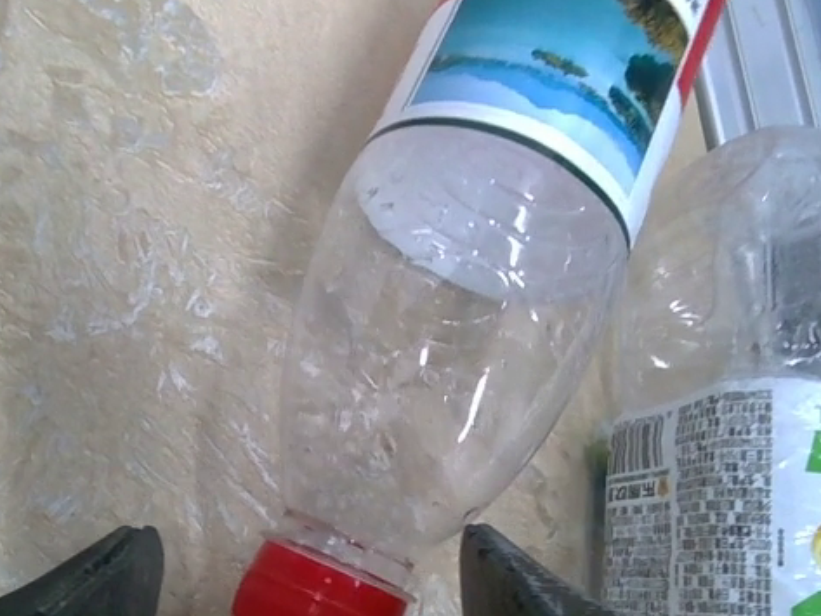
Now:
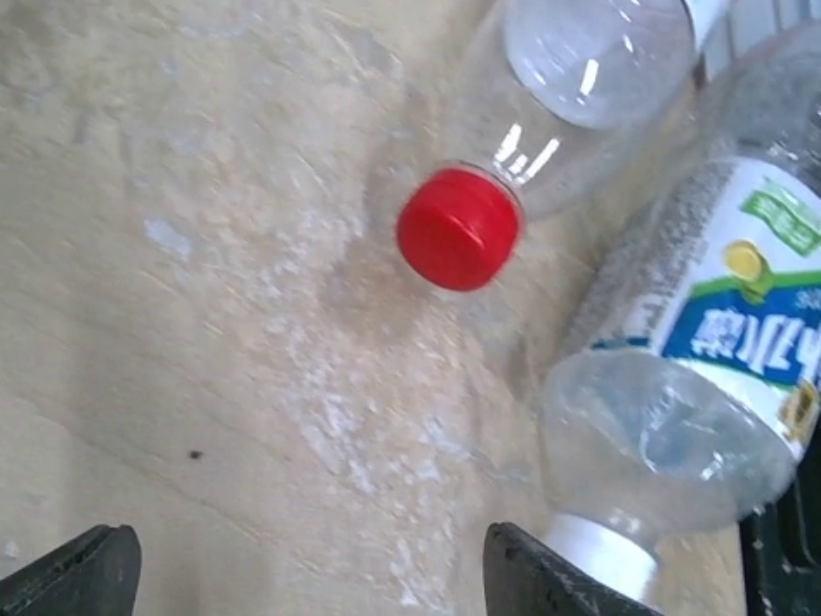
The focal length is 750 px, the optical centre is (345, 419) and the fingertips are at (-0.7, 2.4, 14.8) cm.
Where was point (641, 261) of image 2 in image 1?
[683, 545]
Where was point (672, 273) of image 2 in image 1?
[753, 588]
